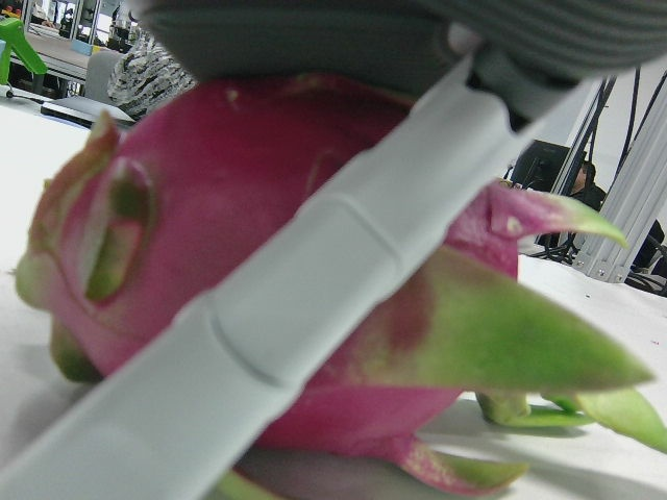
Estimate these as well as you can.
the fruit at (210, 177) depth (from camera) - 9 centimetres
pixel (401, 456) range from camera - 13 centimetres
pixel (319, 63) z-depth - 9 centimetres
depth to pixel (343, 483) - 13 centimetres
pixel (339, 304) observed depth - 6 centimetres
depth at pixel (491, 124) - 7 centimetres
pixel (475, 424) observed depth - 18 centimetres
pixel (357, 438) z-depth - 12 centimetres
